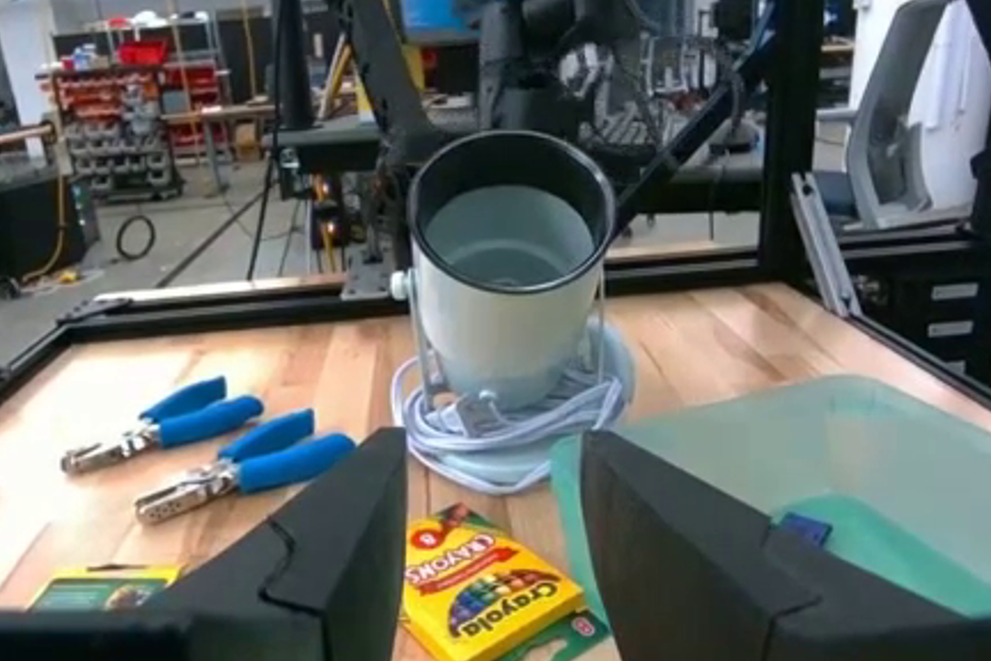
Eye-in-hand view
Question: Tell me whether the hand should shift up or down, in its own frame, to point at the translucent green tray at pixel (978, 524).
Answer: You'd move down.

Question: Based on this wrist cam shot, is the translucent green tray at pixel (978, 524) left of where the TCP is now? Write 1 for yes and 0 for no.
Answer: 0

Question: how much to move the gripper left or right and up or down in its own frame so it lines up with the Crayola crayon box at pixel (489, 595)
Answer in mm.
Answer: The gripper should go 18 millimeters to the right and 171 millimeters down.

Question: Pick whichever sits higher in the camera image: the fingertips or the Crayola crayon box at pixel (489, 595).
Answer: The fingertips are higher in the camera image.

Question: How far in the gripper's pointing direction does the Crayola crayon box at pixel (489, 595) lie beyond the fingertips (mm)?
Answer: Still 176 millimeters.

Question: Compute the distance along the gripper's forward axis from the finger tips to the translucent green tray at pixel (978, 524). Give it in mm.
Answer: Roughly 186 millimeters.

